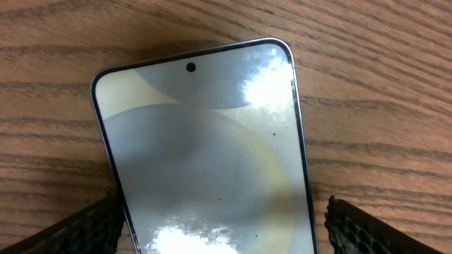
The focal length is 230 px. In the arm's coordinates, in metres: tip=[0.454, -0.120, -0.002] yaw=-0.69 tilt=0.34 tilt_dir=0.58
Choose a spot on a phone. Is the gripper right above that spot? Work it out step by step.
Phone: pixel (198, 113)
Going straight down, the gripper lands at: (222, 201)
Error right in the image ≈ -0.010 m
Error up in the image ≈ 0.039 m
Image right, in the arm's axes = (cos(yaw), sin(yaw)) = (cos(-0.69), sin(-0.69)) = (0.771, -0.637)
Image up, in the arm's axes = (-sin(yaw), cos(yaw)) = (0.637, 0.771)
Move = error right × image right + error up × image up = -0.010 × (0.771, -0.637) + 0.039 × (0.637, 0.771) = (0.017, 0.036) m
Goal = tip + move = (0.454, -0.120) + (0.017, 0.036) = (0.471, -0.084) m
Length of the move = √(0.017² + 0.036²) = 0.040 m
Lined up (within 0.02 m)? 0.040 ≥ 0.02, so no
